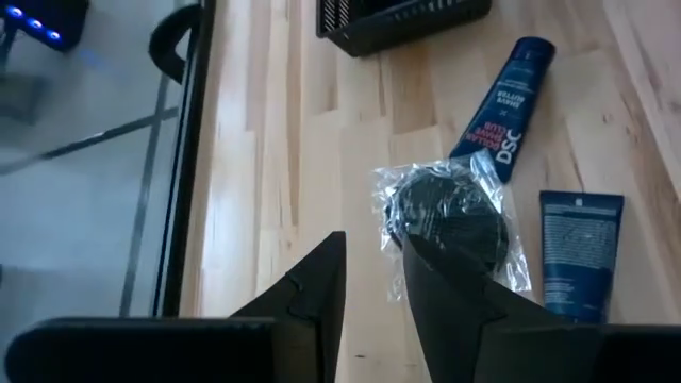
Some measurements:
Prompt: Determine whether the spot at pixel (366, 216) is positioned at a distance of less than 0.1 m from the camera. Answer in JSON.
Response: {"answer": false}

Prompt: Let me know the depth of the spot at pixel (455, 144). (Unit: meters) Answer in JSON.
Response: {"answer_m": 0.274}

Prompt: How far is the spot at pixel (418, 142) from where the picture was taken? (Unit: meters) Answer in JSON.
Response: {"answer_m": 0.289}

